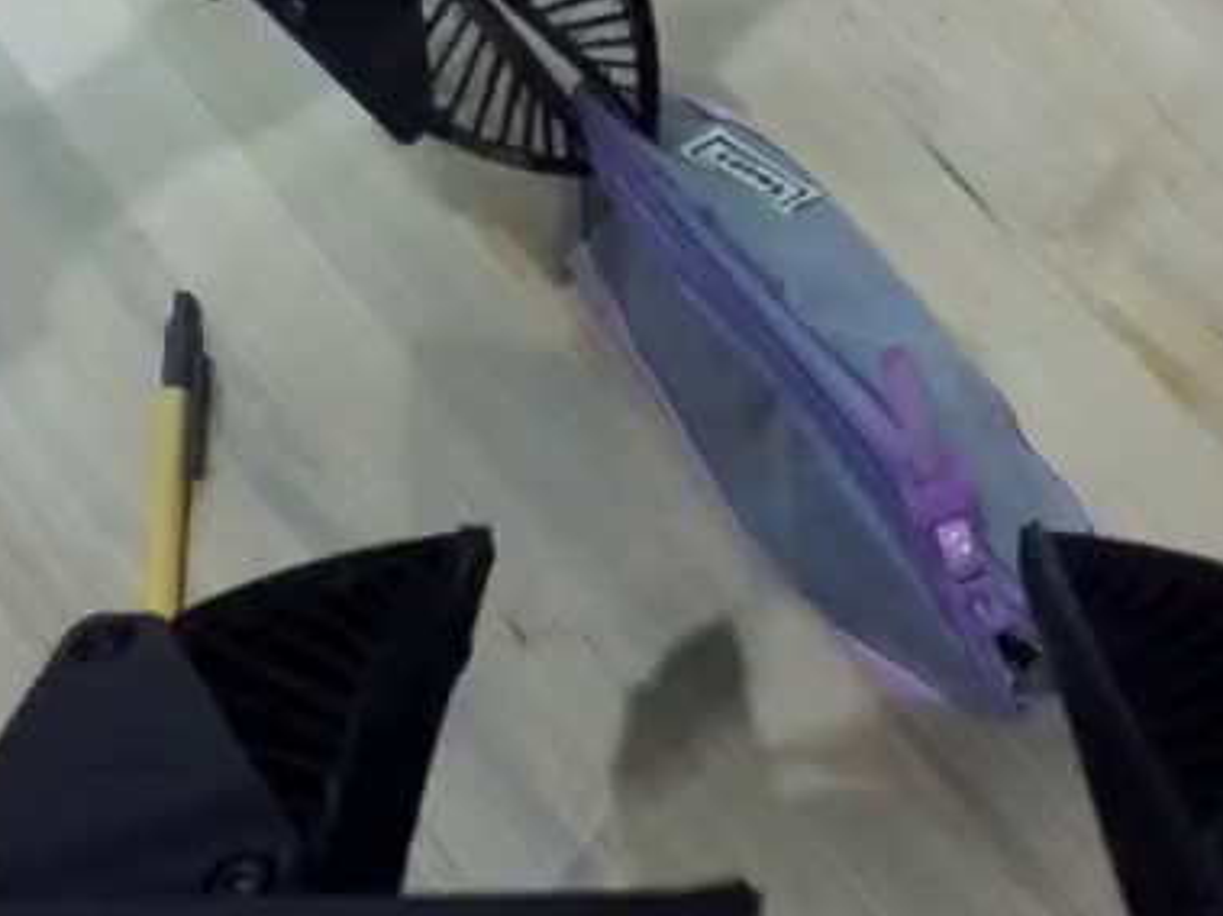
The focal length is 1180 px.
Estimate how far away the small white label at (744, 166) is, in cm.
34.7
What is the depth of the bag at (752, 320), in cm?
31.1
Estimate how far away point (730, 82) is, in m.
0.412
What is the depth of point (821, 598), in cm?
34.1
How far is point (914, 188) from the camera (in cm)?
39.9
